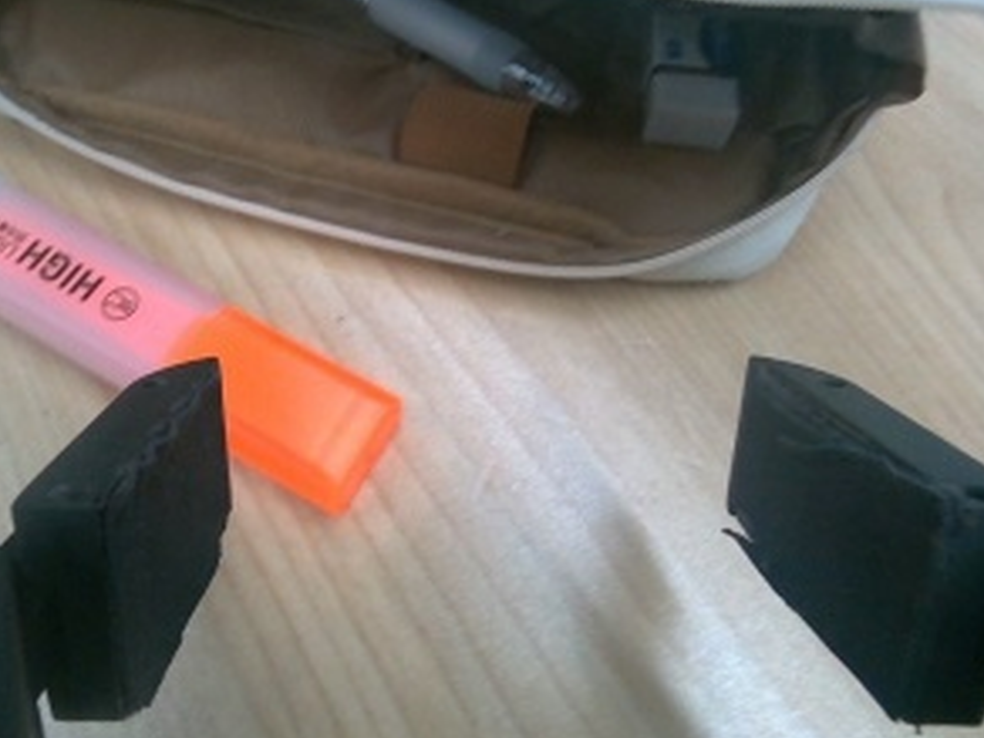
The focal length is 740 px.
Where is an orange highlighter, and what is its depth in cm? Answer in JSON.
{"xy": [133, 321], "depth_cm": 13.9}
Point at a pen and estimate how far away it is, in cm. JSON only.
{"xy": [409, 15], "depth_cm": 16.0}
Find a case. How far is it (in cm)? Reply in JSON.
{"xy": [193, 65], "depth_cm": 17.2}
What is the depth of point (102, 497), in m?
0.065
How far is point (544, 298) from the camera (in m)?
0.153
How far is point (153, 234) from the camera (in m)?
0.163
